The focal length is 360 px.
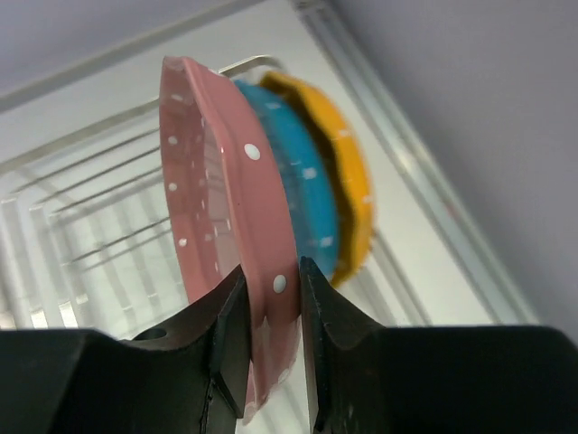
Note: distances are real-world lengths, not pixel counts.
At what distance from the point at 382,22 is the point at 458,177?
21.6 centimetres

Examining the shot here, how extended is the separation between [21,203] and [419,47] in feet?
1.659

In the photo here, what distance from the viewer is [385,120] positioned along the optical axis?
1.535 ft

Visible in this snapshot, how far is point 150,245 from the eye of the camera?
0.415 metres

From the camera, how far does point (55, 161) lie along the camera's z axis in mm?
444

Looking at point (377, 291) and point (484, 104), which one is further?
point (377, 291)

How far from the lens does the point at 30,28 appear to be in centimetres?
43.3

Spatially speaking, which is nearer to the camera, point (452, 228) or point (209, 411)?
point (209, 411)

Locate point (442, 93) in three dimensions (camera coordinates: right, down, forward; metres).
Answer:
(0.172, -0.143, 0.402)

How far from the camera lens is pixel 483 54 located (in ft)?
1.073

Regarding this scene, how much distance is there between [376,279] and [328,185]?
0.204 metres

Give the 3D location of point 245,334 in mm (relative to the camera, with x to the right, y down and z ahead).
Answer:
(-15, 37, 116)

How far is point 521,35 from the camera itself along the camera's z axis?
0.284 m

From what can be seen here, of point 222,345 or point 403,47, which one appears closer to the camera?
point 222,345

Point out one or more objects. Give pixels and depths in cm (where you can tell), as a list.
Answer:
- pink plate (226,180)
- bright blue plate (302,199): 22.8 cm

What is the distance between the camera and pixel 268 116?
232 millimetres

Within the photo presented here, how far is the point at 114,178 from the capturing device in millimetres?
437

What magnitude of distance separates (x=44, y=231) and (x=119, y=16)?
0.295m
